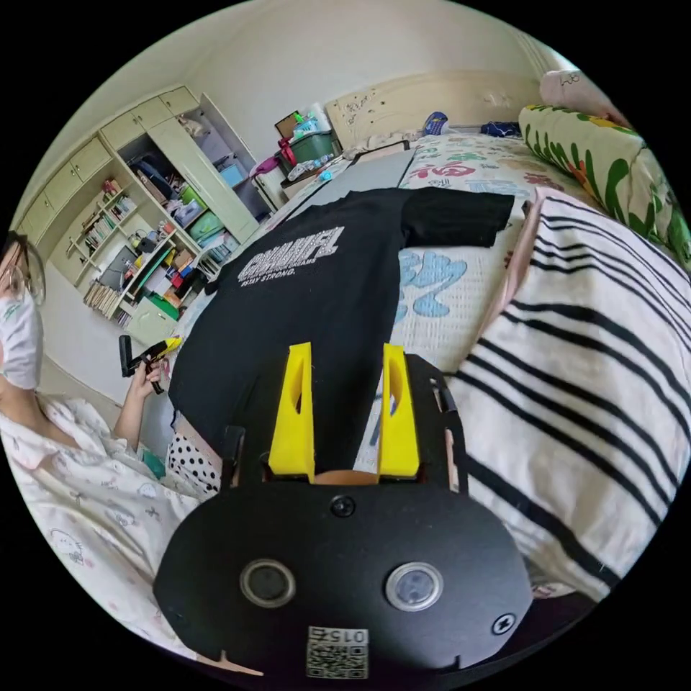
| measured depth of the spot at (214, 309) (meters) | 0.466 |
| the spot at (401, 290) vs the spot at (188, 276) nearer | spot at (401, 290) |
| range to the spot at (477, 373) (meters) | 0.126 |
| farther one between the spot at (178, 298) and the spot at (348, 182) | spot at (178, 298) |
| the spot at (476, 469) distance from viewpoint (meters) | 0.097 |
